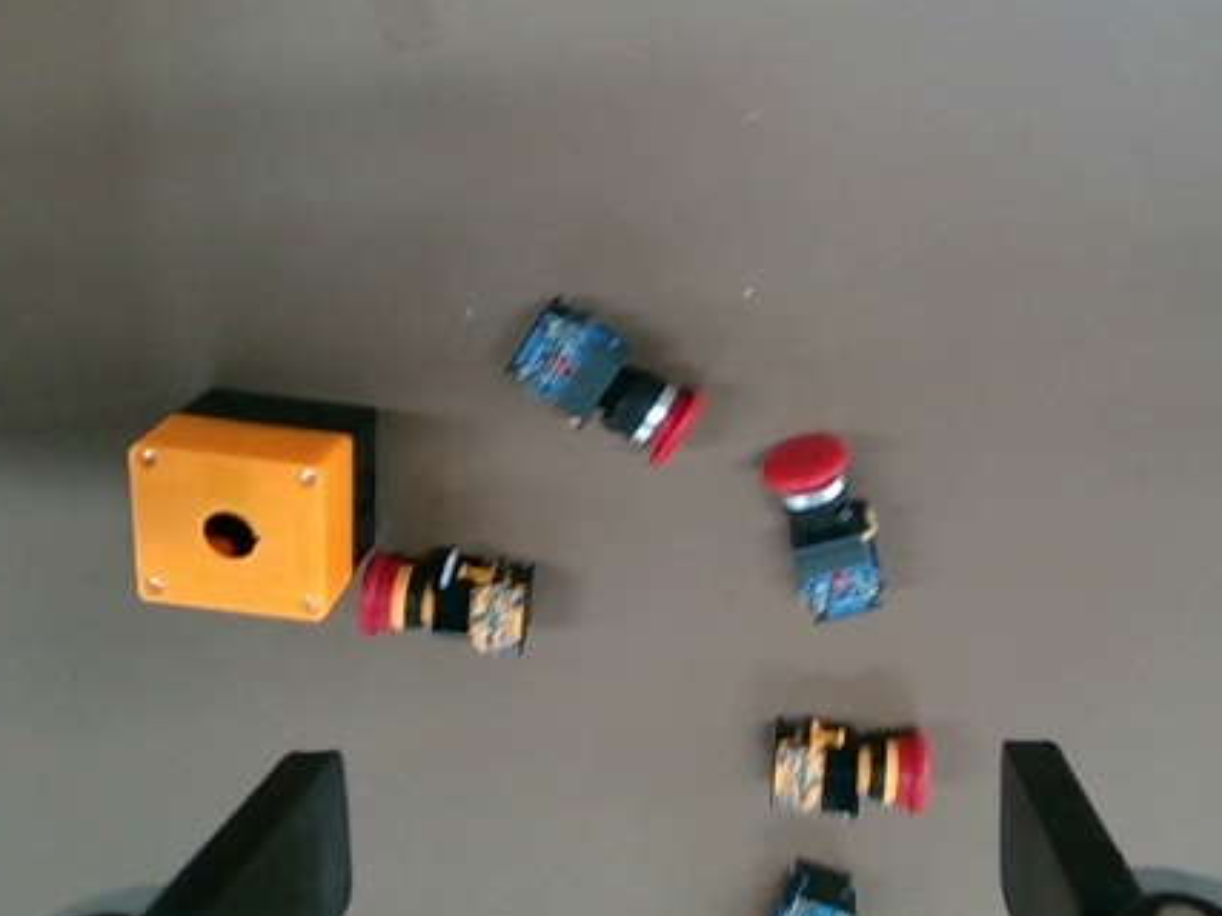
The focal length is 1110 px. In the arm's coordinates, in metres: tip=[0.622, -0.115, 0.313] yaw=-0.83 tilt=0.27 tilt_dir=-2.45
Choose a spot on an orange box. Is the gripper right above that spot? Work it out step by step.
Orange box: at (244, 510)
Spot straight below the gripper: (734, 233)
Offset right in the image ≈ -0.198 m
Offset up in the image ≈ -0.095 m
Image right, in the arm's axes = (cos(yaw), sin(yaw)) = (cos(-0.83), sin(-0.83)) = (0.675, -0.738)
Image up, in the arm's axes = (-sin(yaw), cos(yaw)) = (0.738, 0.675)
Move = offset right * image right + offset up * image up = -0.198 * (0.675, -0.738) + (-0.095) * (0.738, 0.675) = (-0.204, 0.082) m
Goal = tip + move = (0.622, -0.115) + (-0.204, 0.082) = (0.418, -0.033) m
Length of the move = sqrt((-0.204)^2 + 0.082^2) = 0.220 m
Lined up (within 0.02 m)? 0.220 >= 0.02, so no
